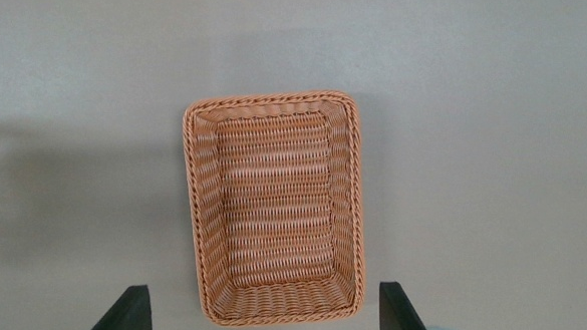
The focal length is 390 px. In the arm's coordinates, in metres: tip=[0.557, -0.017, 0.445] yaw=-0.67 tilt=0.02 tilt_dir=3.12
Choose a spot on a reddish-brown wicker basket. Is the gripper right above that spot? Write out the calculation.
Reddish-brown wicker basket: at (274, 159)
Spot straight below the gripper: (286, 151)
Gap right in the picture ≈ -0.019 m
Gap up in the picture ≈ -0.013 m
Picture right, in the arm's axes = (cos(yaw), sin(yaw)) = (cos(-0.67), sin(-0.67)) = (0.784, -0.621)
Picture up, in the arm's axes = (-sin(yaw), cos(yaw)) = (0.621, 0.784)
Move = gap right * picture right + gap up * picture up = -0.019 * (0.784, -0.621) + (-0.013) * (0.621, 0.784) = (-0.023, 0.002) m
Goal = tip + move = (0.557, -0.017) + (-0.023, 0.002) = (0.534, -0.015) m
Distance to move = sqrt((-0.023)^2 + 0.002^2) = 0.023 m
Lined up (within 0.02 m)? 0.023 >= 0.02, so no
